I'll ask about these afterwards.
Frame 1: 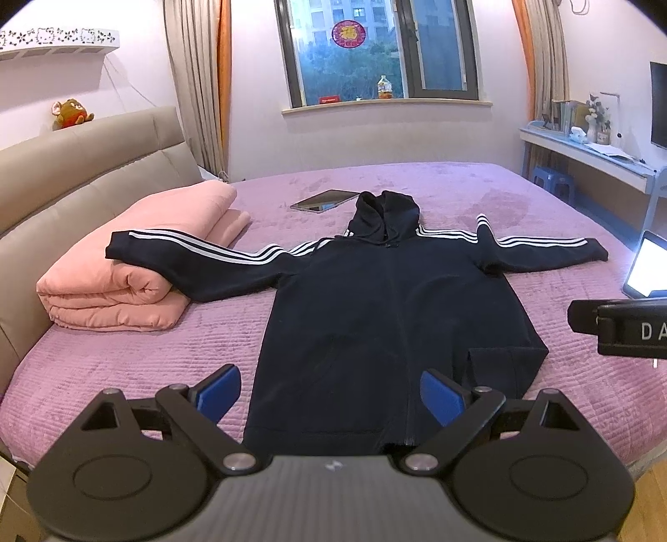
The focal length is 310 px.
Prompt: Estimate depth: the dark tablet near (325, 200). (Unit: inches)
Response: 47.3

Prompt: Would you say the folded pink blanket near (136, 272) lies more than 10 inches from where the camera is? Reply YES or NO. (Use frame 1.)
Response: YES.

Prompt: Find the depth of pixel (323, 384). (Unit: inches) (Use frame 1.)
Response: 17.9

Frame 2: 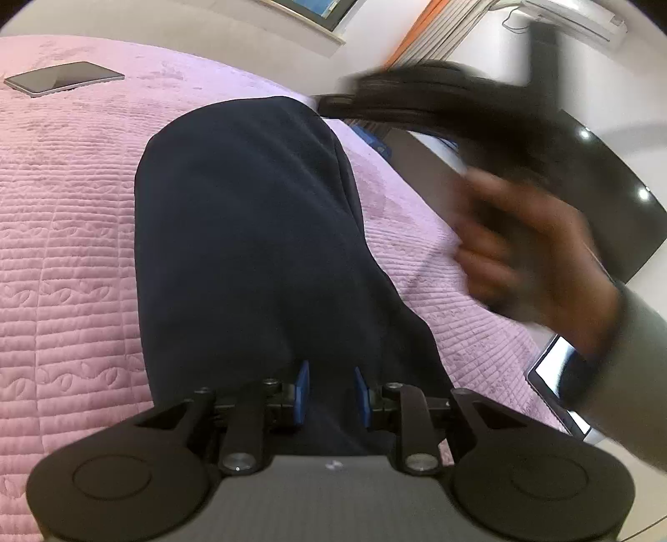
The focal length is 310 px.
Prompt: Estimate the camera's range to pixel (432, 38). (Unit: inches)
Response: 62.6

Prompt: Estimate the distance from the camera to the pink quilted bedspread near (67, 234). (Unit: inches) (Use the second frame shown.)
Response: 7.3

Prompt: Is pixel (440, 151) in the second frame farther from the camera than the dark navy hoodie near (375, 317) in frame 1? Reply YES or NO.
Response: YES.

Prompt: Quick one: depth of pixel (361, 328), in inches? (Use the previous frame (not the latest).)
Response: 21.5

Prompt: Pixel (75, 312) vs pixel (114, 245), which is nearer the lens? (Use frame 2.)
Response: pixel (75, 312)

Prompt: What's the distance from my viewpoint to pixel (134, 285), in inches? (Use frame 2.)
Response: 8.0

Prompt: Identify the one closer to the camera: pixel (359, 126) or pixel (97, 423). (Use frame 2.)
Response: pixel (97, 423)

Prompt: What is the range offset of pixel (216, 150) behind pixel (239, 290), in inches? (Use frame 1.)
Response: 53.7

